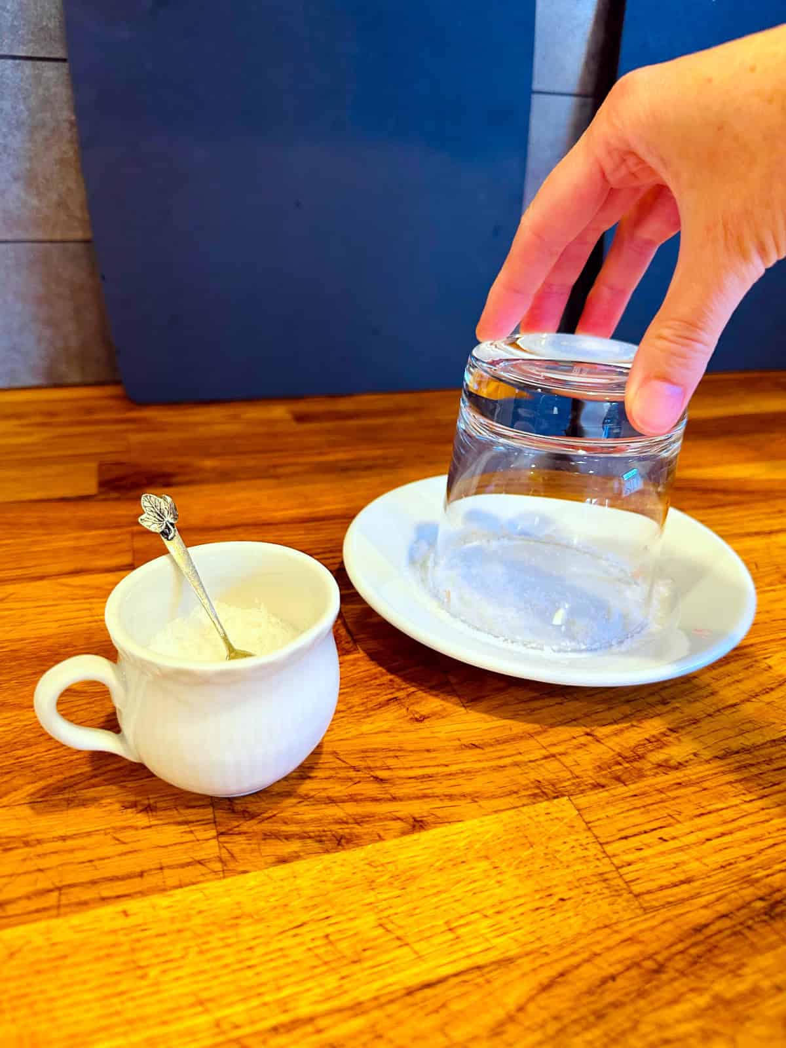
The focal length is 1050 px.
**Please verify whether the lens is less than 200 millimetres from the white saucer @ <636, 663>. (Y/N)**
N

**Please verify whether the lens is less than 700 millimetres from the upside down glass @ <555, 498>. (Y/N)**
Y

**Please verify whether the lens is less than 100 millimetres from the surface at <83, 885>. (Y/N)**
N

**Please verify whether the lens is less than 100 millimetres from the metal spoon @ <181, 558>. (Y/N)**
N

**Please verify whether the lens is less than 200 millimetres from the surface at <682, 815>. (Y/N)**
N

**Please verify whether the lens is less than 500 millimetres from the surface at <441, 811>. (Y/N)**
Y

